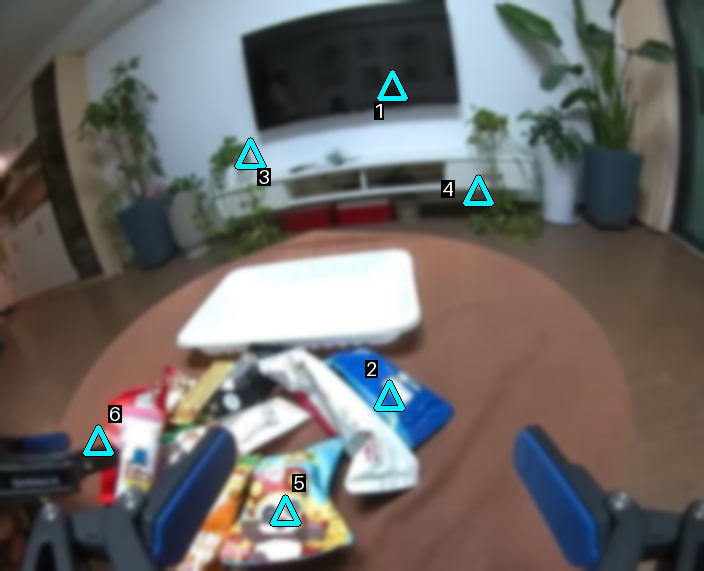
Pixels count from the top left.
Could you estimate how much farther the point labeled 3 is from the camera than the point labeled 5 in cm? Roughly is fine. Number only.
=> 207
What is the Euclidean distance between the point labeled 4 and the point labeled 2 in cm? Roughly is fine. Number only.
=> 197
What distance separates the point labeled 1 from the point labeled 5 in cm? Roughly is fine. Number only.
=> 228
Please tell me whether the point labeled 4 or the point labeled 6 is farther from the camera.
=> point labeled 4
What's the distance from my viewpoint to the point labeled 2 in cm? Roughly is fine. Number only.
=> 24
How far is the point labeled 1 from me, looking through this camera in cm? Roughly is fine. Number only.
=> 191
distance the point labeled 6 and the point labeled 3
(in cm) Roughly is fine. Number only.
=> 230
